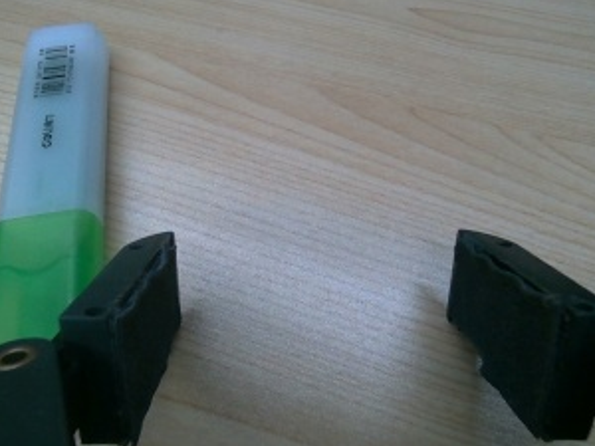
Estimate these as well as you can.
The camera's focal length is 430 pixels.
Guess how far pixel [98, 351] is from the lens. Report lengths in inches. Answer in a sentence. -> The distance from the camera to pixel [98, 351] is 2.4in.
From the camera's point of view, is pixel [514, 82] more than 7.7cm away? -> Yes.
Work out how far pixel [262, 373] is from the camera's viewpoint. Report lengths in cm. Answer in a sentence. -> From the viewpoint of this photo, pixel [262, 373] is 9.9cm away.
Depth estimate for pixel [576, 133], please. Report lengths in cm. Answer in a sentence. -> Along the camera's viewing axis, pixel [576, 133] is 14.0cm out.
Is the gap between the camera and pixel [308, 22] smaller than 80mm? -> No.
